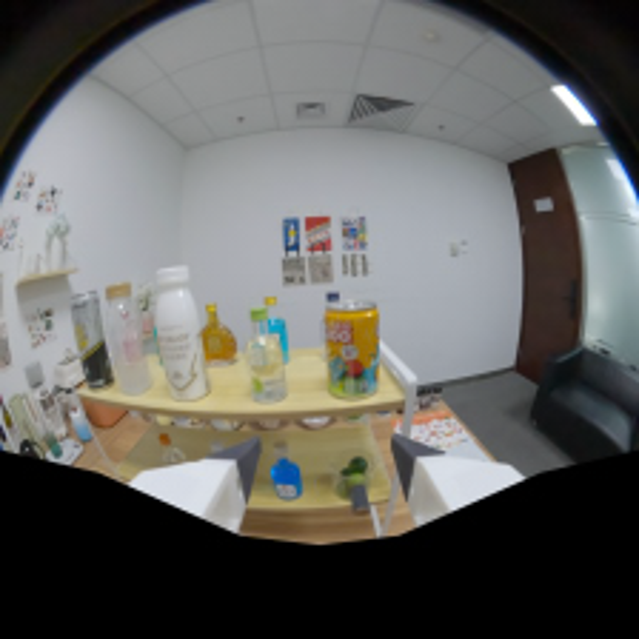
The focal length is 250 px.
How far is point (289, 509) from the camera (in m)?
0.267
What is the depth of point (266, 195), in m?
1.871
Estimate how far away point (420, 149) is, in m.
1.820
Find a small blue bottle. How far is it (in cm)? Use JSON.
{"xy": [283, 474], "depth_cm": 27.4}
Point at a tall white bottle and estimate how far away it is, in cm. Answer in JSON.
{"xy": [178, 326], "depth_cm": 23.0}
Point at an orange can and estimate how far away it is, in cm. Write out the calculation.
Location: (352, 326)
Opposite edges: (352, 300), (352, 397)
Apparent size = 397 - 300 = 97 px
Real size ≈ 9.6 cm
Distance = focal length * real size / apparent size = 250 * 9.6 / 97 = 24.7 cm
